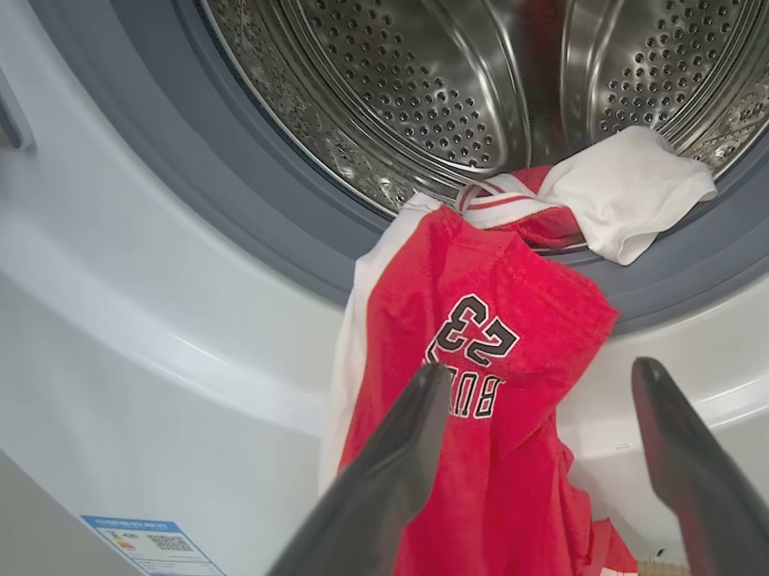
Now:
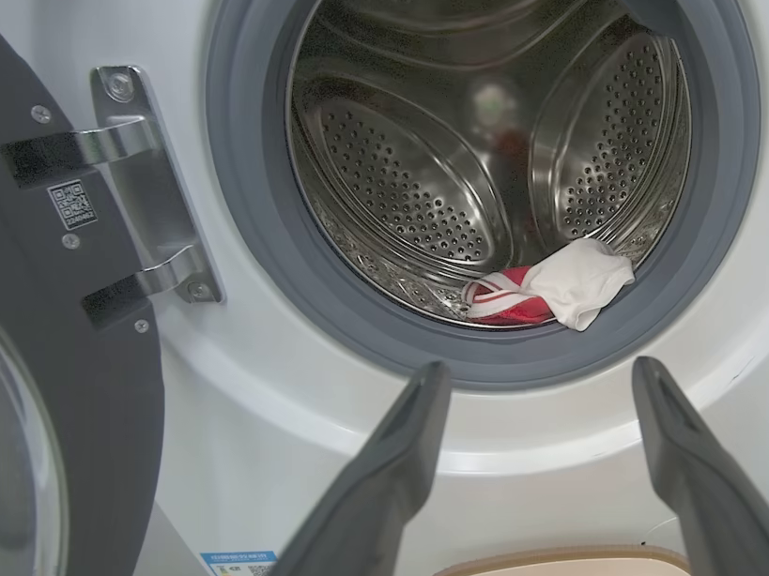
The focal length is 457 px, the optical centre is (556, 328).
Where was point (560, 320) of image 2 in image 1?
[592, 246]
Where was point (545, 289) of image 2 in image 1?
[574, 197]
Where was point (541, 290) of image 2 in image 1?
[568, 198]
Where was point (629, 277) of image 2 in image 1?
[709, 188]
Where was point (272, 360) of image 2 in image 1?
[127, 260]
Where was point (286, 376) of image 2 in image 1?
[154, 288]
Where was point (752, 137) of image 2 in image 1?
out of view
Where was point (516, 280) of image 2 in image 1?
[532, 184]
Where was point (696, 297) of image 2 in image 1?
out of view
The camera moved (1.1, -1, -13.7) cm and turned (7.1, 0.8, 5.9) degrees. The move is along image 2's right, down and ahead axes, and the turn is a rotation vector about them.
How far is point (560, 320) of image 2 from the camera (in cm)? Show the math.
Same point in image 1: (592, 246)
Lens distortion: small
Without the rotation = (592, 246) rotated by (-7.1, -0.8, -5.9) degrees = (580, 301)
Disparity in x = 580 - 560 = 20 px
Pixels from centre = 580 - 556 = 24 px
Depth = (focal length × move right - pixels from centre × move ahead) / disparity = (457 × 1.1 - 24 × (-13.7)) / 20 = (502.7 - (-328.8)) / 20 = 831.5 / 20 = 41.6 cm
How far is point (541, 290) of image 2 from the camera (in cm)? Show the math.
Same point in image 1: (568, 198)
Lens distortion: small
Without the rotation = (568, 198) rotated by (-7.1, -0.8, -5.9) degrees = (551, 257)
Disparity in y = 257 - 290 = -33 px
Pixels from centre = 257 - 328 = -71 px
Depth = (focal length × move down - pixels from centre × move ahead) / disparity = (457 × (-1) - (-71) × (-13.7)) / (-33) = (-457 - 972.7) / (-33) = -1429.7 / (-33) = 43.3 cm
